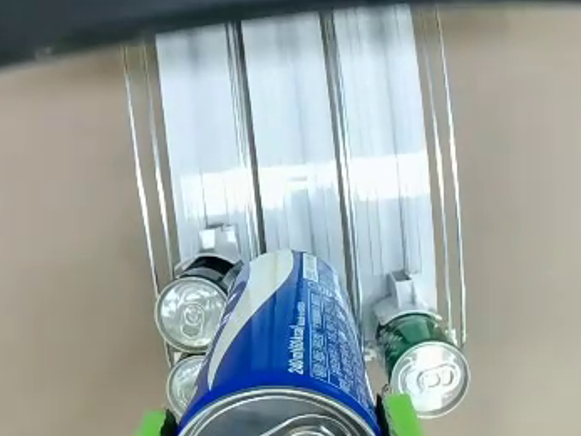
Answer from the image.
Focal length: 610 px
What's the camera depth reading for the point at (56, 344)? Around 52.7 cm.
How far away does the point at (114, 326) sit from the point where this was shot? Around 52.3 cm.
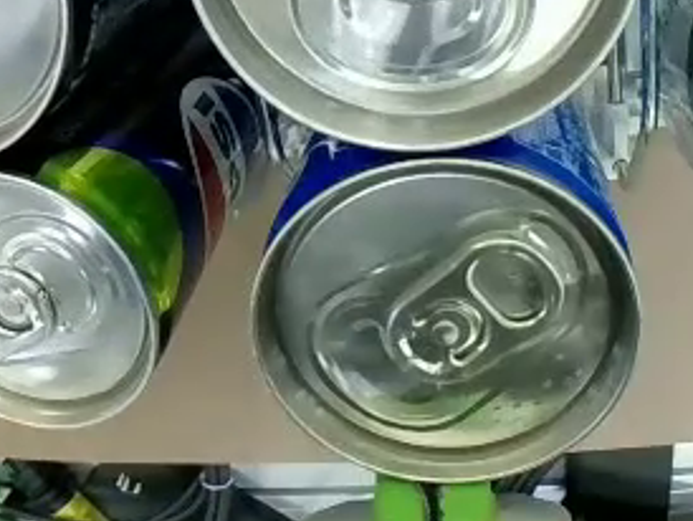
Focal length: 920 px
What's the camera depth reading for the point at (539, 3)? Around 9.5 cm.
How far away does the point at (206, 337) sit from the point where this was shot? Around 30.4 cm.
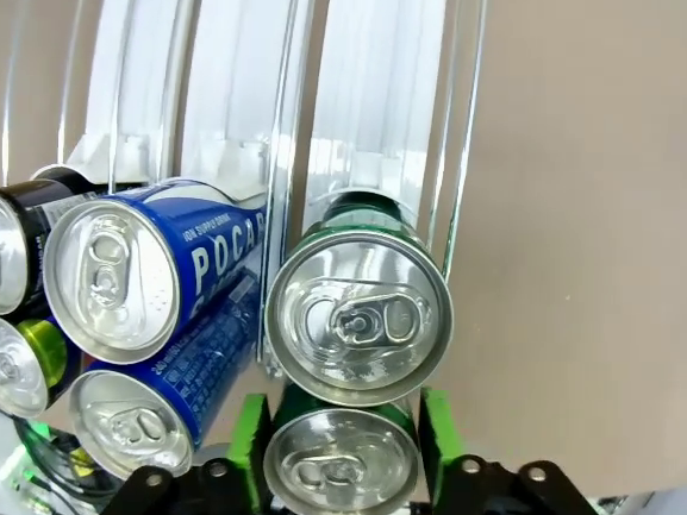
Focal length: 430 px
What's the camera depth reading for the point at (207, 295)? Around 14.5 cm.
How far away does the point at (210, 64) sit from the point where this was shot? Around 22.8 cm.
